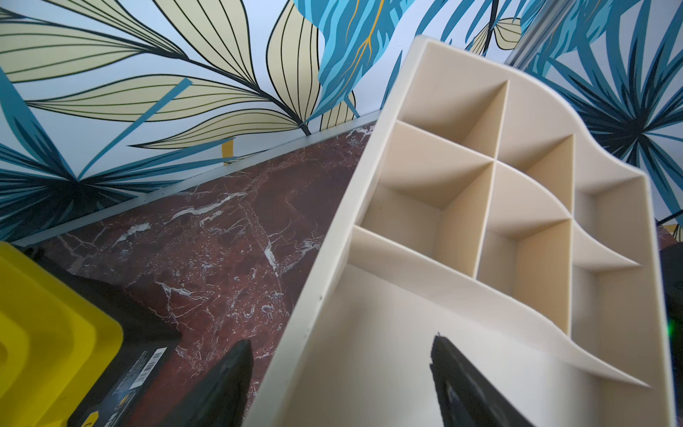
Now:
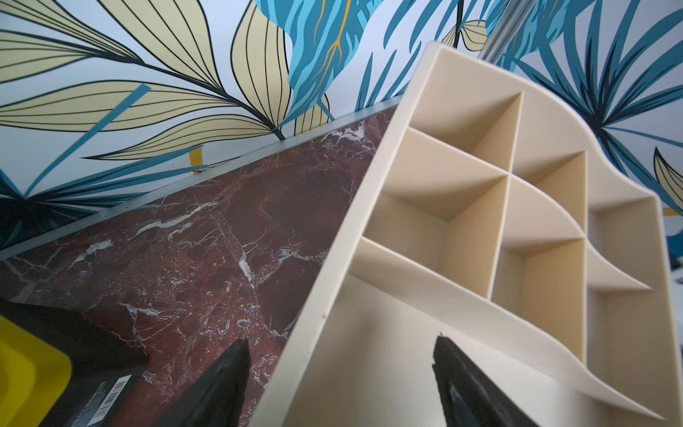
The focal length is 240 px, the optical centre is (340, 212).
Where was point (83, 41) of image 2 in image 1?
[137, 38]
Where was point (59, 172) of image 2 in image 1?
[108, 157]
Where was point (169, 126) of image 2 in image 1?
[206, 118]
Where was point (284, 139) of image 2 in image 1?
[310, 134]
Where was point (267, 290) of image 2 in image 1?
[290, 279]
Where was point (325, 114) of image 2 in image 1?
[351, 111]
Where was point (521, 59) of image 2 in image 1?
[556, 59]
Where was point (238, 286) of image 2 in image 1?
[263, 274]
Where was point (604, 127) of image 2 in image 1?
[646, 133]
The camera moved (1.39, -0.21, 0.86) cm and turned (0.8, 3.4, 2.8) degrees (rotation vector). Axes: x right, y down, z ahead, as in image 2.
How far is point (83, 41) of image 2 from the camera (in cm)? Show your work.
In image 1: (137, 38)
Lens distortion: small, but non-square pixels can throw off triangulation
Depth ≈ 23.2 cm
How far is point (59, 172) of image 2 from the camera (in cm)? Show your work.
In image 1: (108, 157)
Lens distortion: small
Corrected for the turn = (108, 157) rotated by (-0.8, -3.4, -2.8) degrees = (77, 170)
Disparity in x = 77 − 59 = 18 px
Pixels from centre = 77 − 340 = -263 px
Depth = (focal length × move right − pixels from centre × move ahead) / disparity = (240 × 1.39 − (-263) × 0.86) / 18 = (333.6 − (-226.18)) / 18 = 559.78 / 18 = 31.1 cm
